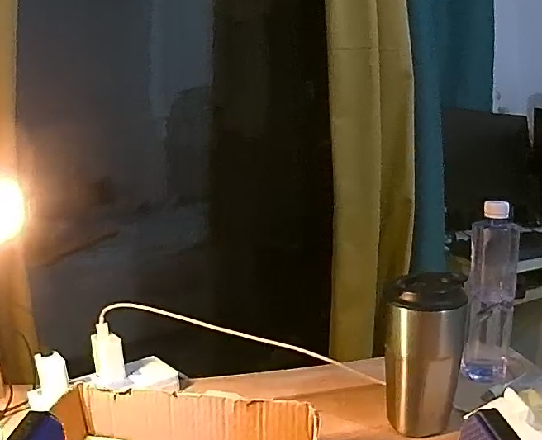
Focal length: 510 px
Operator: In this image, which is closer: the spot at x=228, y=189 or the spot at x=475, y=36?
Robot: spot at x=228, y=189
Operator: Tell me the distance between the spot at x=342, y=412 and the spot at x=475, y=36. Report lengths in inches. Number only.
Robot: 55.6
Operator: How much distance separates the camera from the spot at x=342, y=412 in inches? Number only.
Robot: 22.3
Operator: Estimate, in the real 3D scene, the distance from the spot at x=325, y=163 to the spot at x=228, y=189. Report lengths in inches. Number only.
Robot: 9.2
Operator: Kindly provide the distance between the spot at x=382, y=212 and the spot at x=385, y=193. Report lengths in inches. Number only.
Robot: 1.7
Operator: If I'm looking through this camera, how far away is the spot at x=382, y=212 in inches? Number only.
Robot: 44.4
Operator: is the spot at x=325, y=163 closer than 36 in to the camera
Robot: no
